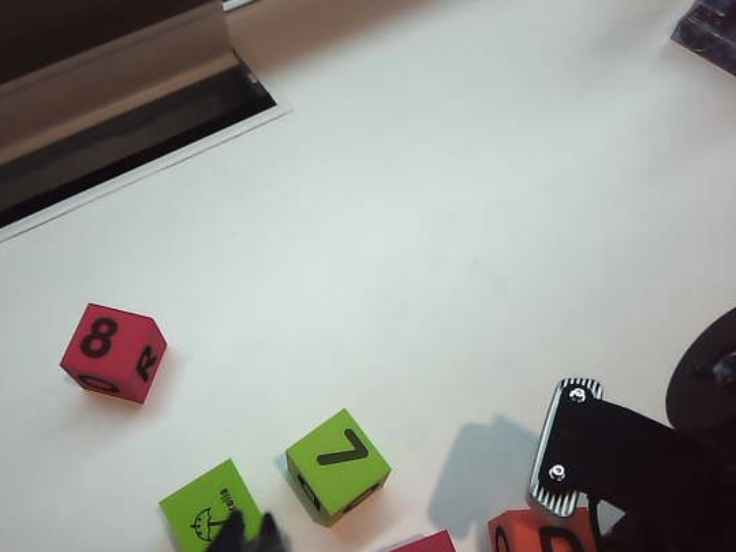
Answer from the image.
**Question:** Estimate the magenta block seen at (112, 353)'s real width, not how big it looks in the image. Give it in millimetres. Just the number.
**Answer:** 67

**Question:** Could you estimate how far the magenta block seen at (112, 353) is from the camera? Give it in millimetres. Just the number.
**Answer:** 440

